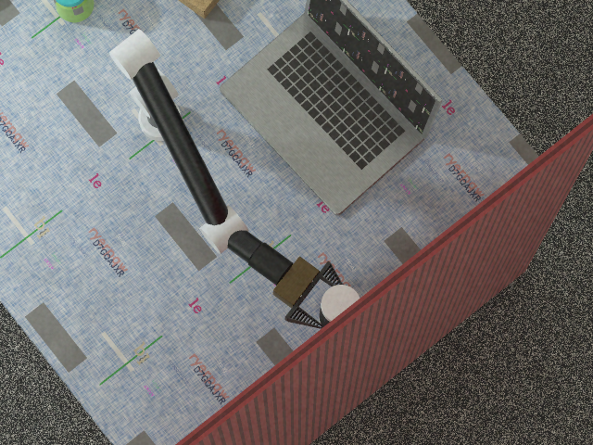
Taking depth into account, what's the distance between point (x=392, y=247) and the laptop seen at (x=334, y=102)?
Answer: The segment joining point (x=392, y=247) and the laptop seen at (x=334, y=102) has a length of 0.29 meters.
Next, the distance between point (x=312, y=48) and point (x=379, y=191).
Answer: In the real scene, point (x=312, y=48) and point (x=379, y=191) are separated by 0.30 meters, point to point.
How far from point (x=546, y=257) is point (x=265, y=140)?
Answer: The distance from point (x=265, y=140) to point (x=546, y=257) is 1.03 meters.
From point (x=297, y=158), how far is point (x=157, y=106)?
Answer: In the real scene, point (x=297, y=158) and point (x=157, y=106) are separated by 0.38 meters, point to point.
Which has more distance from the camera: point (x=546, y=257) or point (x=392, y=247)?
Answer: Checking point (x=392, y=247) against point (x=546, y=257), the farther from the camera turns out to be point (x=546, y=257).
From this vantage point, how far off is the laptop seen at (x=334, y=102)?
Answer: Looking through the camera, the laptop seen at (x=334, y=102) is about 3.89 meters away.
